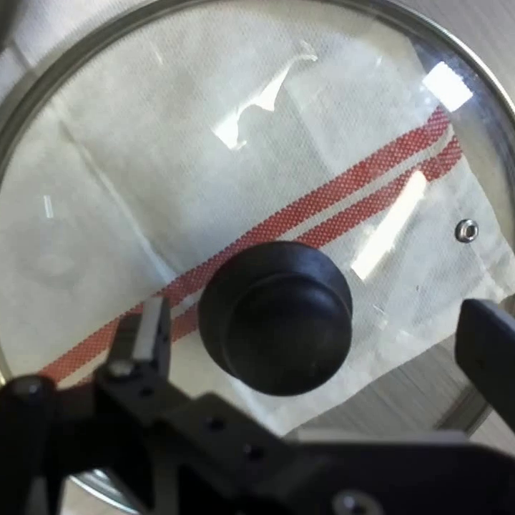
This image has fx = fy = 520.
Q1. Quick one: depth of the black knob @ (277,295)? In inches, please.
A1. Looks like 6.9 inches.

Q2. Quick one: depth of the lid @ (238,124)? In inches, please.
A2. Looks like 8.4 inches.

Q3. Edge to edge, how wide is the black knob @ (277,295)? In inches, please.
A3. Maybe 2.3 inches.

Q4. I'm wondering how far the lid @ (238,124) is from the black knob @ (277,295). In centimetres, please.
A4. Roughly 7.8 centimetres.

